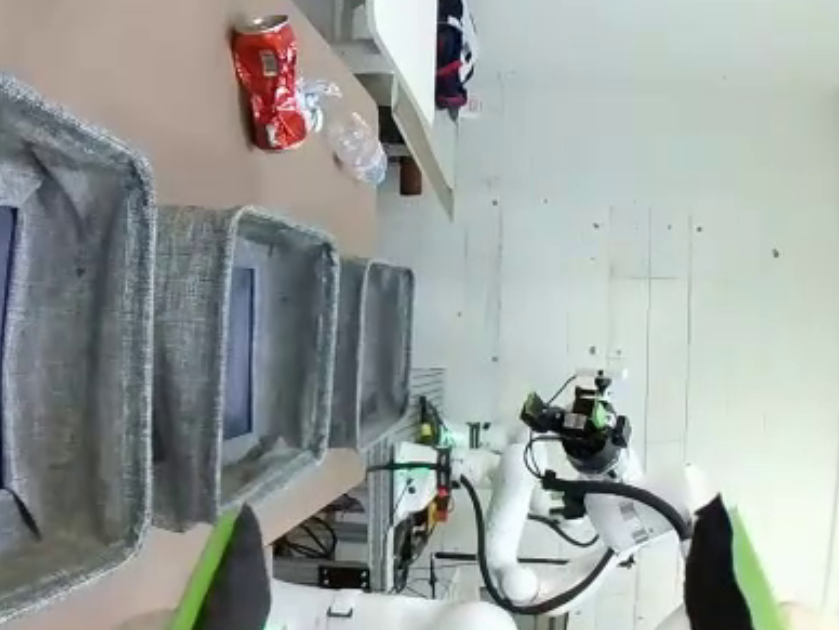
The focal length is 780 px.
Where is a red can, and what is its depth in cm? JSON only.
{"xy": [264, 40], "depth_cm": 66.7}
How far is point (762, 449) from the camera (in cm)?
328.2
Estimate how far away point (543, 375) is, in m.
3.43
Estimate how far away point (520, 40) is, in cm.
309.1
